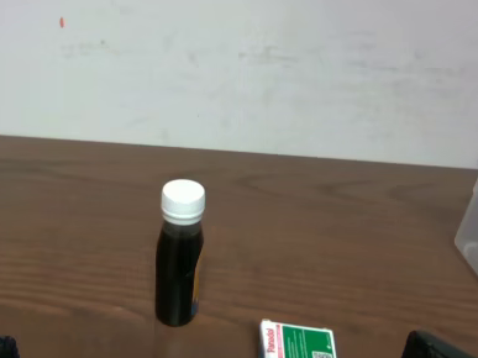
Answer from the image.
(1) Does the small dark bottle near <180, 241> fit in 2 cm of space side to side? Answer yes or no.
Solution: no
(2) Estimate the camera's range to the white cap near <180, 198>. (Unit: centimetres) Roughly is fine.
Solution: The depth is 27 cm.
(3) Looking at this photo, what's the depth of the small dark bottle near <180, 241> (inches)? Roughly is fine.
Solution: About 11 in.
